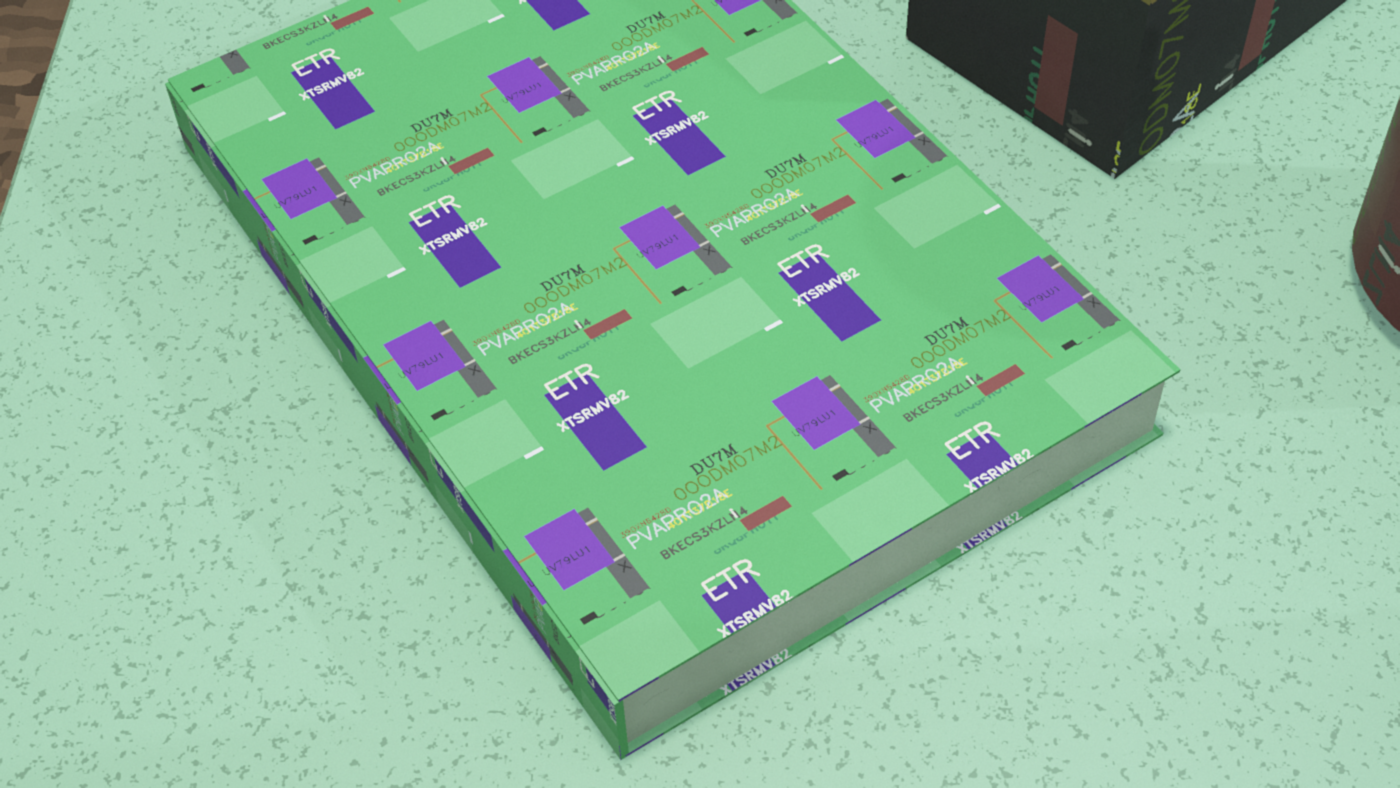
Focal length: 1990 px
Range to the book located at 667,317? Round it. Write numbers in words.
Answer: Forty-four centimetres
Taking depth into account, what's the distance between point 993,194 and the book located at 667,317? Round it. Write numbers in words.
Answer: Eight centimetres
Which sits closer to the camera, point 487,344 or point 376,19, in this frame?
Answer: Point 487,344
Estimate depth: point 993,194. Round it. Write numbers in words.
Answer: Forty-six centimetres
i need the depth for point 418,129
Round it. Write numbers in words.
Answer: Forty-eight centimetres
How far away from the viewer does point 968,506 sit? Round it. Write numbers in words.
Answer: Forty-two centimetres
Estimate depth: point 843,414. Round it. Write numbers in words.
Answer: Forty-two centimetres
